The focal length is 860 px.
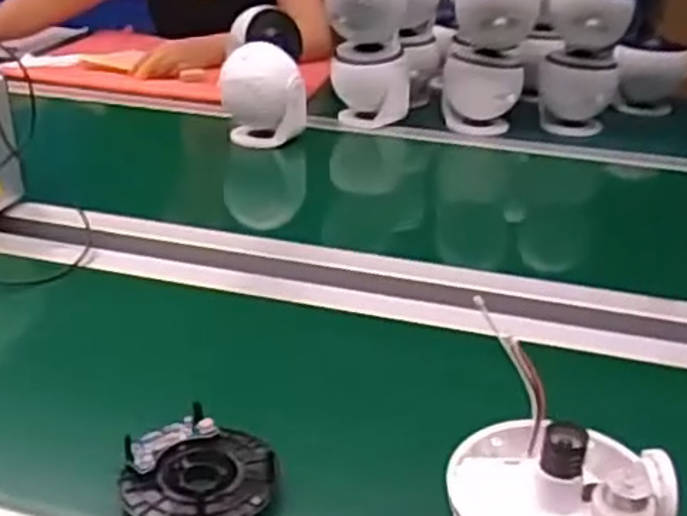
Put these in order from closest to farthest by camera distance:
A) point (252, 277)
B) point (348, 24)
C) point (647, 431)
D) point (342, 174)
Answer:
point (252, 277)
point (647, 431)
point (348, 24)
point (342, 174)

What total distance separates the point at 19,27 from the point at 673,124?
1197mm

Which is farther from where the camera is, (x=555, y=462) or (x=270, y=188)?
(x=270, y=188)

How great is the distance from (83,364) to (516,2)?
0.758m

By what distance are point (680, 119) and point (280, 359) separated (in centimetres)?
76.3

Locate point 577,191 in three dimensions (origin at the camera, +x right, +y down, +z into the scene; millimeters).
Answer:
(389, -110, 1426)

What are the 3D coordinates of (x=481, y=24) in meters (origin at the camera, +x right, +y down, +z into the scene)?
(0.194, -0.328, 1.223)

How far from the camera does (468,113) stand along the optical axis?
130.4 centimetres

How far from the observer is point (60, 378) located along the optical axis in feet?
3.373

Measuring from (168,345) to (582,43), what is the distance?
72.4 centimetres

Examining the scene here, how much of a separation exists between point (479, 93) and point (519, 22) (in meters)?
0.116

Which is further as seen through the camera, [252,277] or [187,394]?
[187,394]

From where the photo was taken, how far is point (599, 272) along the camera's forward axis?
5.031 ft

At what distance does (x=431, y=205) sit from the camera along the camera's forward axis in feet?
4.724

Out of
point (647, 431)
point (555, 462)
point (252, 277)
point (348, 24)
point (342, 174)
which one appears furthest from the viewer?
point (342, 174)

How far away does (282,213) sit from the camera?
1283 mm

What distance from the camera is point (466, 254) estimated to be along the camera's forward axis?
1.443m

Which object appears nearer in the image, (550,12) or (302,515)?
(302,515)

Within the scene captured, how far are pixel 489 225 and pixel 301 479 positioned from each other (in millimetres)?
545

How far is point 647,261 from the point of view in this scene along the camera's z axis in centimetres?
148.5

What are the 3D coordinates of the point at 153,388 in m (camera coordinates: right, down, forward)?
(-0.243, 0.167, 1.096)

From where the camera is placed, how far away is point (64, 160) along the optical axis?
7.047ft

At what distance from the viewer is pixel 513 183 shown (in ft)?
4.628
